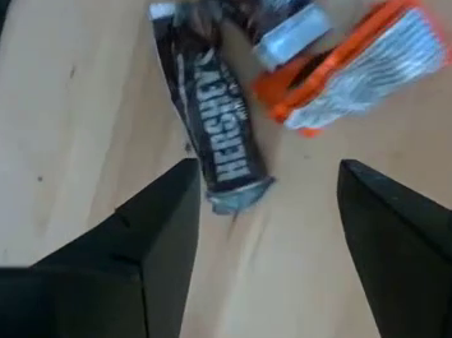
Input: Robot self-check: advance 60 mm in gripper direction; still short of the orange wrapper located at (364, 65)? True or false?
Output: false
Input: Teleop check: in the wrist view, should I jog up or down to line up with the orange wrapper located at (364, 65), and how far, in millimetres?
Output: 23 mm up
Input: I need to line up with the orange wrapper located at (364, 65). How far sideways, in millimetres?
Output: 30 mm to the right
